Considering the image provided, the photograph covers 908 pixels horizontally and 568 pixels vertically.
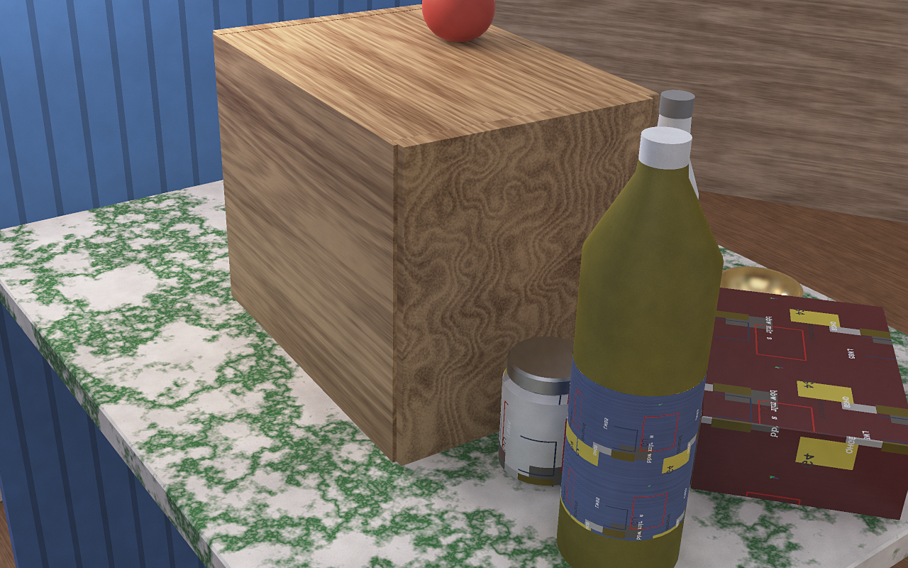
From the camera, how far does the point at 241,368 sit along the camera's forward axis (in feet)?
3.318

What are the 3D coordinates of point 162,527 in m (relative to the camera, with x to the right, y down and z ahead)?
(-0.403, 0.336, 1.556)

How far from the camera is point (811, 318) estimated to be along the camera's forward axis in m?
0.982

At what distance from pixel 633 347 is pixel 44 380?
2.968 feet

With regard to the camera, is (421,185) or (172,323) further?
(172,323)

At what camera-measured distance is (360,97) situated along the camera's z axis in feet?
2.821

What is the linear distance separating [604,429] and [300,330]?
36.1 cm

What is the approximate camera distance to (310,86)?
880mm

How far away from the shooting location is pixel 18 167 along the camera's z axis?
1.239 meters

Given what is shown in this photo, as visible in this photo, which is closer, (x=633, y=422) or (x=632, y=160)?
(x=633, y=422)

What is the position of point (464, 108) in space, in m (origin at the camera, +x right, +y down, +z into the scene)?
(0.008, -0.131, 0.843)

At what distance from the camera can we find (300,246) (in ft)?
3.119

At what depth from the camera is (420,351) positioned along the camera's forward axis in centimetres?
85.1

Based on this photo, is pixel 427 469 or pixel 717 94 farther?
pixel 717 94

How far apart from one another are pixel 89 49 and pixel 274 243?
40.3 centimetres

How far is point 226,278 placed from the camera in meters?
1.164

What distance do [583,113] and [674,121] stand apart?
0.603ft

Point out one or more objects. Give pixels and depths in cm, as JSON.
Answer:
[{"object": "bottle", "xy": [639, 366], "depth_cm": 69.4}, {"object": "jar", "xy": [535, 410], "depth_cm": 83.3}]
